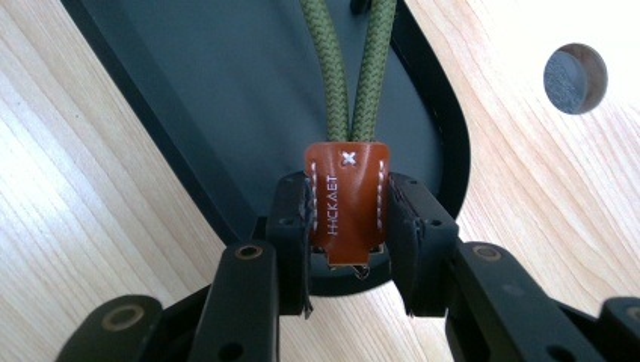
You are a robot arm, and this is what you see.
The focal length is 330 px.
| the spot at 616,258 distance from the black oval tray at pixel 187,98 (cm) | 31.3 |
| lens-to-black oval tray at pixel 187,98 distance (cm) | 19.6 |
| distance from camera to the spot at 489,208 (cm) | 22.2 |
